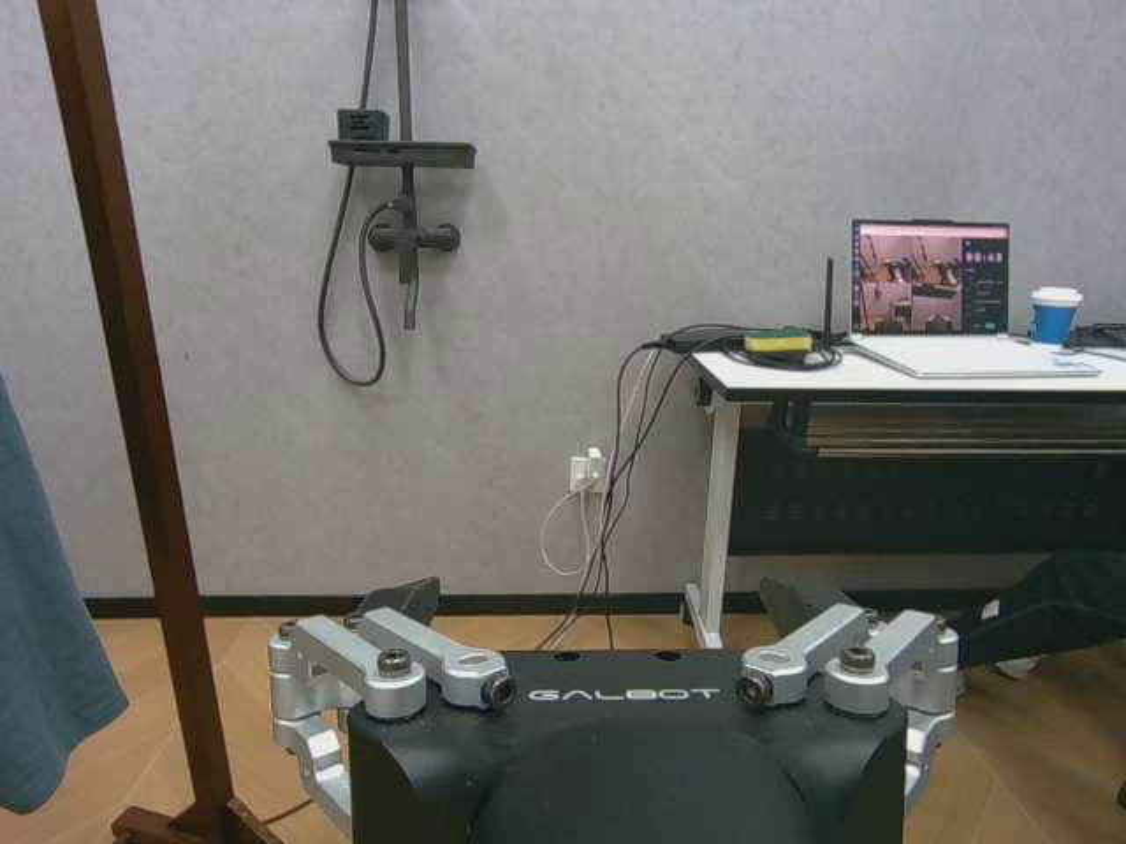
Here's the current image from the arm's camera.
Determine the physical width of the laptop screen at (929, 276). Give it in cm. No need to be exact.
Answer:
22 centimetres
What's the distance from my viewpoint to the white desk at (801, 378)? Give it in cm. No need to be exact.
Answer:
104 centimetres
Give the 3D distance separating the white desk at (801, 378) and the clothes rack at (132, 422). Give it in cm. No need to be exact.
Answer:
96 centimetres
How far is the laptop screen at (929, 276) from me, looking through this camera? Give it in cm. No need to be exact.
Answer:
124 centimetres
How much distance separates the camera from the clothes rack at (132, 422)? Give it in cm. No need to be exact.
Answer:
75 centimetres
